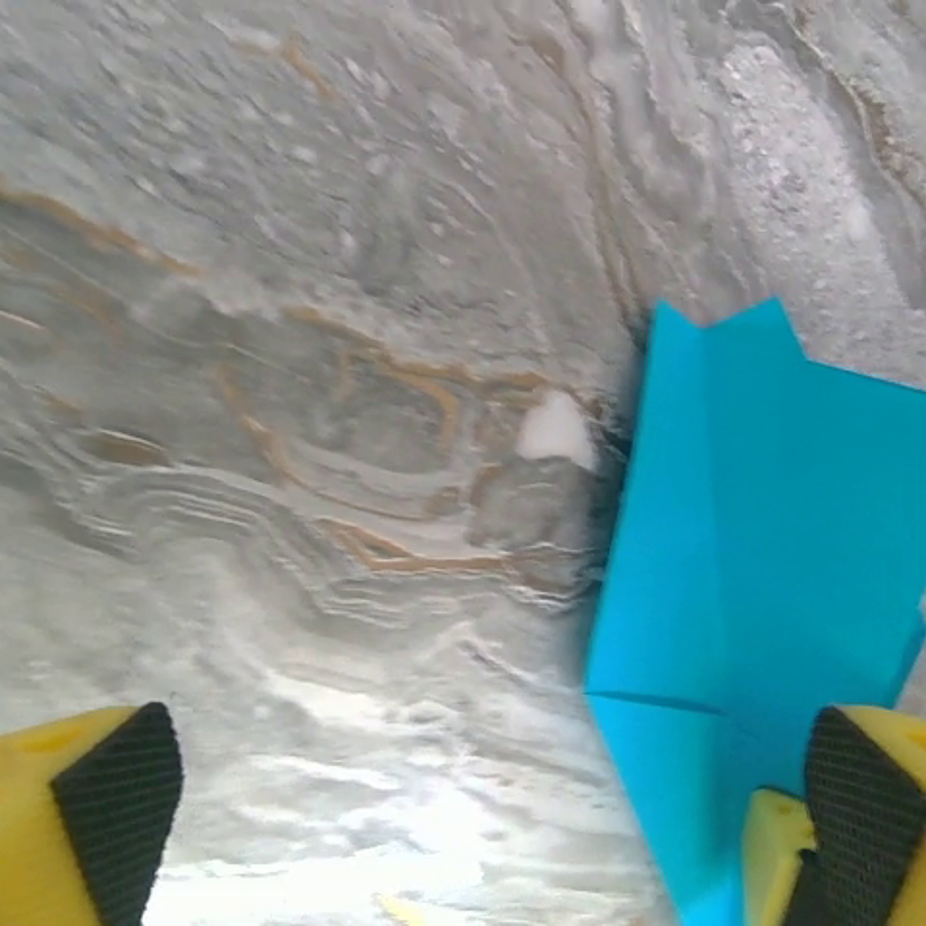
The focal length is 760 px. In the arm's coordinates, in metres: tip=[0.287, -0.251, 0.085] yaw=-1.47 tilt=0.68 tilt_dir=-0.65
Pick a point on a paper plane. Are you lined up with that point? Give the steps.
Paper plane: pixel (780, 543)
Where the gripper would land if lowered vertically: (323, 645)
Gap right in the picture: about 0.113 m
Gap up in the picture: about 0.018 m
Picture right, in the arm's axes = (cos(yaw), sin(yaw)) = (cos(-1.47), sin(-1.47)) = (0.101, -0.995)
Picture up, in the arm's axes = (-sin(yaw), cos(yaw)) = (0.995, 0.101)
Move = gap right * picture right + gap up * picture up = 0.113 * (0.101, -0.995) + 0.018 * (0.995, 0.101) = (0.029, -0.111) m
Goal = tip + move = (0.287, -0.251) + (0.029, -0.111) = (0.316, -0.362) m
Length of the move = sqrt(0.029^2 + (-0.111)^2) = 0.115 m
Lined up (within 0.02 m)? 0.115 >= 0.02, so no
